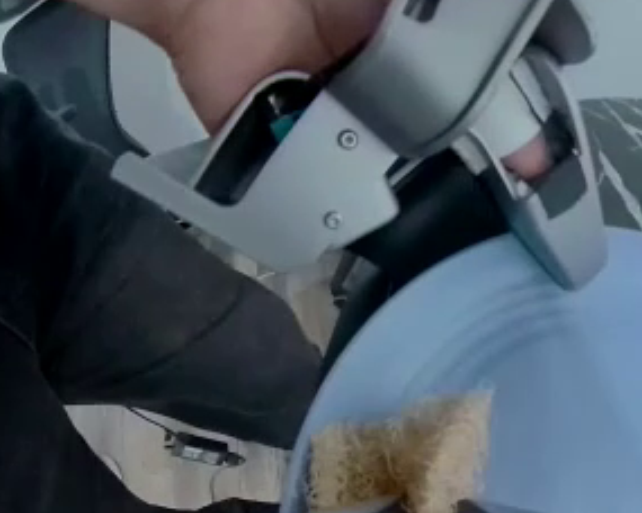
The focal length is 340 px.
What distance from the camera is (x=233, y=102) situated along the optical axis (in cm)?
10.4

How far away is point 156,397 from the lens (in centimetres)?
32.7

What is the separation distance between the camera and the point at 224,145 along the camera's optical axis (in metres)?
0.107

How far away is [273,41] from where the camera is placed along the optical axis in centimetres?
9.4

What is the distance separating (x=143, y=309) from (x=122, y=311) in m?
0.017

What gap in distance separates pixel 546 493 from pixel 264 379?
35.6cm

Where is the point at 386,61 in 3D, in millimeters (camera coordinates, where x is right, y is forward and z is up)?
(12, 74, 45)

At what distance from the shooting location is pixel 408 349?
134 mm

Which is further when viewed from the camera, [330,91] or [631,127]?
[631,127]

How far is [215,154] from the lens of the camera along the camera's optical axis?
10.7cm

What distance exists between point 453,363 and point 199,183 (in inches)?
4.61

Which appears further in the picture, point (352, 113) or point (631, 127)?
point (631, 127)

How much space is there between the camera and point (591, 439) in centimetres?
9.6

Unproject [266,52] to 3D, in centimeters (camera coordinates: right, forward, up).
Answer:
(-1.8, 9.6, 5.7)

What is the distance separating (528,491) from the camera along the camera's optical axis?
0.311 feet

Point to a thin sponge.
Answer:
(395,462)

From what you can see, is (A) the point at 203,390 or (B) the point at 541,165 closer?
(B) the point at 541,165

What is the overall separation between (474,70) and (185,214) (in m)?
0.084
